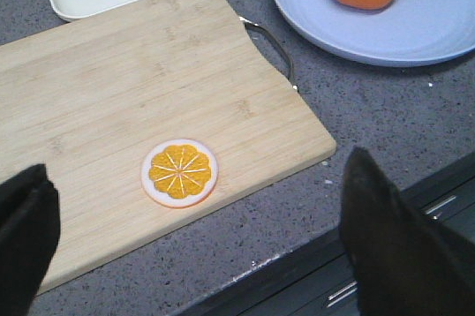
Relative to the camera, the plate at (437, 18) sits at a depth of 43.2 cm.
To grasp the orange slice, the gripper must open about 5.8 cm.
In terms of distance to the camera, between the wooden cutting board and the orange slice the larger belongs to the wooden cutting board.
